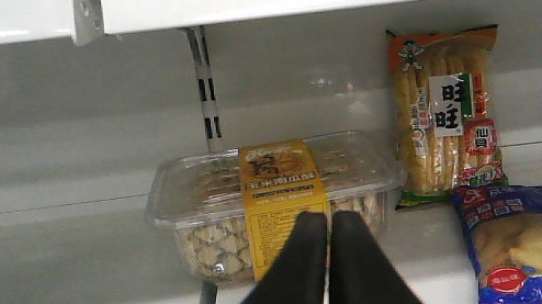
(1) Measure the sideways offset of the yellow label @ column 280, row 179 from the jaws.
Solution: 4.6 centimeters left.
(2) Along the approach direction, how far is the yellow label @ column 280, row 179 past the fingertips?
Solution: Approximately 34.9 centimeters.
